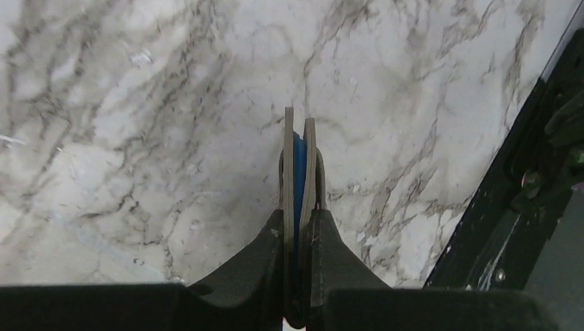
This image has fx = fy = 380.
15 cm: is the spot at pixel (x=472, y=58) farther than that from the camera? Yes
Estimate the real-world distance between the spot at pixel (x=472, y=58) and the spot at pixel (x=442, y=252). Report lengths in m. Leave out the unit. 0.175
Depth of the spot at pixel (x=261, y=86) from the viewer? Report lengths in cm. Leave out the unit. 24.6
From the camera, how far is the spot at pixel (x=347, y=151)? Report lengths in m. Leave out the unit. 0.276
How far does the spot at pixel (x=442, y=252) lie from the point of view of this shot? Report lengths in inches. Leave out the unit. 12.7
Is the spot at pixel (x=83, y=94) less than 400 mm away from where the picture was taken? Yes
